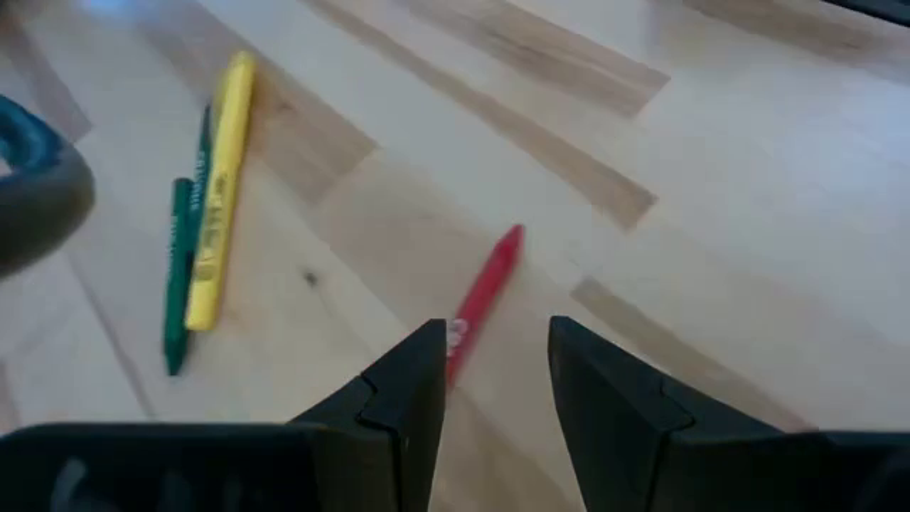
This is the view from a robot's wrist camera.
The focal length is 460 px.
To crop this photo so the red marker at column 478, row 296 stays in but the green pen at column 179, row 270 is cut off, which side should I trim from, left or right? Left
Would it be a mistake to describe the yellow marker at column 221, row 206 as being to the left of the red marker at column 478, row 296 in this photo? No
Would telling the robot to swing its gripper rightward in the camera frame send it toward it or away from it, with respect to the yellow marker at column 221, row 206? Away from it
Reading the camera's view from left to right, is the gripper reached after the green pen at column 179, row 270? Yes
